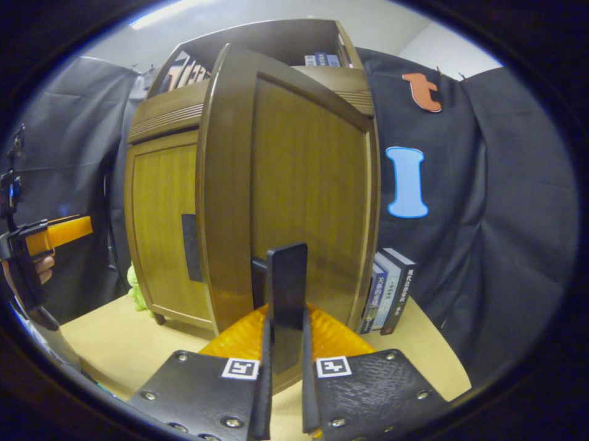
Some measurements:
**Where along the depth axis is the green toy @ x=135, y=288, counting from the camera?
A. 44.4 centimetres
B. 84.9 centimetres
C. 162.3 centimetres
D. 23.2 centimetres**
A.

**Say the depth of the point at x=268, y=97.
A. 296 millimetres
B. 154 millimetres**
B.

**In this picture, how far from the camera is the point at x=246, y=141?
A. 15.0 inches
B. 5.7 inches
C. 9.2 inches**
B.

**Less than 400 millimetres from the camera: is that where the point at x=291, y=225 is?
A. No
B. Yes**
B.

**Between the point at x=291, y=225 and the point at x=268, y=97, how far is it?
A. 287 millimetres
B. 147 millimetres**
B.

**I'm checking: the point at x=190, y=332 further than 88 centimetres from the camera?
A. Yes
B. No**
B.

